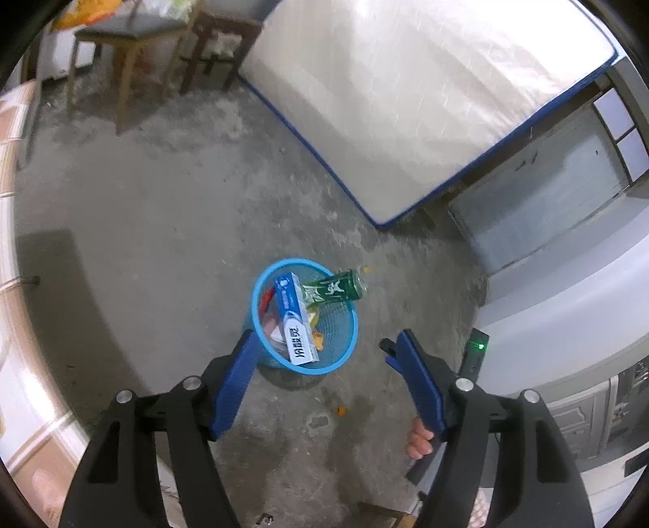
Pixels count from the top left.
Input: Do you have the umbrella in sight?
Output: no
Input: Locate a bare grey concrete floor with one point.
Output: [170, 211]
